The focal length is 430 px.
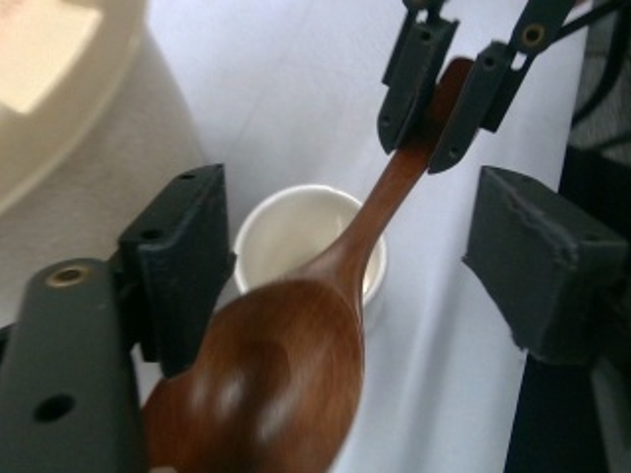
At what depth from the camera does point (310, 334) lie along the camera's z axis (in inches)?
3.78

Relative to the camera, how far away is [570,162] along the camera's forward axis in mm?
267

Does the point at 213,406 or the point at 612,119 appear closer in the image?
the point at 213,406

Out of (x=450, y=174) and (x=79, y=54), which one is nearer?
(x=79, y=54)

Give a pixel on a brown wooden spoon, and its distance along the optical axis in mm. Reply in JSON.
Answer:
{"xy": [298, 363], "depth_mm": 93}

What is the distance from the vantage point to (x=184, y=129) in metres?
0.22

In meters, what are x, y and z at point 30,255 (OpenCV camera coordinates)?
(-0.105, 0.007, 0.157)

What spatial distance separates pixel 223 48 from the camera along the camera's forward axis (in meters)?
0.32

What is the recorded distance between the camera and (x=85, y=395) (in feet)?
0.17

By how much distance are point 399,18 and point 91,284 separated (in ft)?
1.03

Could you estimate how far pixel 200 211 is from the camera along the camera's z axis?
0.305 ft

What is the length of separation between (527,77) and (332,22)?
0.15 m

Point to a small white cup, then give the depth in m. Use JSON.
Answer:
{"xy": [292, 237], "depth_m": 0.199}

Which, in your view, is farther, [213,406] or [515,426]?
[515,426]

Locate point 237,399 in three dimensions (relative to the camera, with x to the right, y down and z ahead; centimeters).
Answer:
(-1.7, 3.5, 9.1)

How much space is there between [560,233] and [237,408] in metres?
0.07

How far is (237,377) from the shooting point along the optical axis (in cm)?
9.3

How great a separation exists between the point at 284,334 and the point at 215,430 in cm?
2.4

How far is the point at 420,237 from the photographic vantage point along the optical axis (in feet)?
0.80
